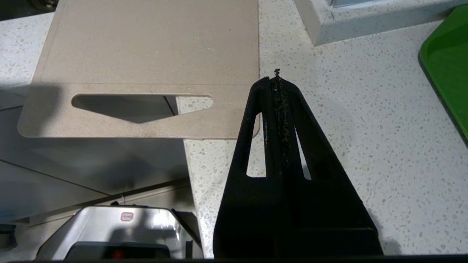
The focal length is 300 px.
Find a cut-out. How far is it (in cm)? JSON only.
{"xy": [141, 109], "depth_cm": 32.1}
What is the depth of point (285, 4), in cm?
36.1
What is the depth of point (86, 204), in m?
1.04
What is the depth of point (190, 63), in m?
0.33
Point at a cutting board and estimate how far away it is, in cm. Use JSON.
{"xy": [153, 35], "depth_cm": 34.4}
